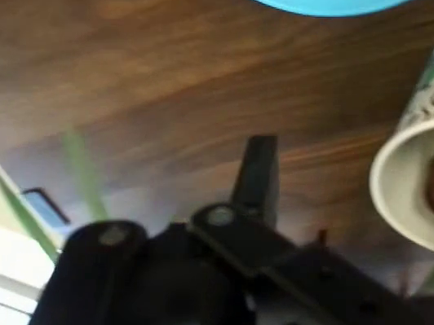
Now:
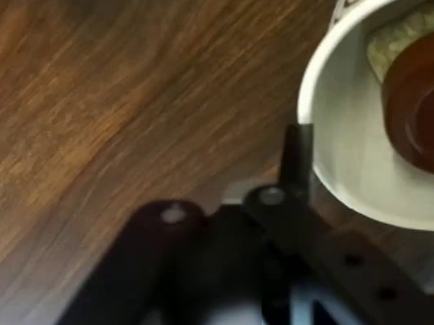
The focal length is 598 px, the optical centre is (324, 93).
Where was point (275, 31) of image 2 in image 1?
[367, 63]
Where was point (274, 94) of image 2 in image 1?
[343, 102]
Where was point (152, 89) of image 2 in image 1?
[265, 61]
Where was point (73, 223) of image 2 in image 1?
[159, 119]
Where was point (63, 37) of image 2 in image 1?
[223, 4]
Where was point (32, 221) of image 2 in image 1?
[131, 106]
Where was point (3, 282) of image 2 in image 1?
[85, 135]
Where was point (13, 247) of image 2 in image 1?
[107, 116]
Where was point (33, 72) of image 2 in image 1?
[190, 16]
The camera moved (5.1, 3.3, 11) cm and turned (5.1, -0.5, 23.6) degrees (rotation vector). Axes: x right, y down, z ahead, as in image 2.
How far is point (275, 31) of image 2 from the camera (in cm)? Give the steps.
In image 1: (367, 63)
Lens distortion: small
With the camera's turn undone = (367, 63) rotated by (-5.1, 0.5, -23.6) degrees = (367, 99)
Shift in x = 367 - 275 = 92 px
Pixels from centre = 367 - 324 = 43 px
Depth = (focal length * move right - pixels from centre * move ahead) / shift = (598 * 5.1 - 43 * 11) / 92 = (3049.8 - 473) / 92 = 2576.8 / 92 = 28.0 cm
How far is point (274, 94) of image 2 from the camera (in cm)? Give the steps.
In image 1: (343, 102)
Lens distortion: small
With the camera's turn undone = (343, 102) rotated by (-5.1, 0.5, -23.6) degrees = (361, 144)
Shift in x = 361 - 274 = 87 px
Pixels from centre = 361 - 324 = 37 px
Depth = (focal length * move right - pixels from centre * move ahead) / shift = (598 * 5.1 - 37 * 11) / 87 = (3049.8 - 407) / 87 = 2642.8 / 87 = 30.4 cm
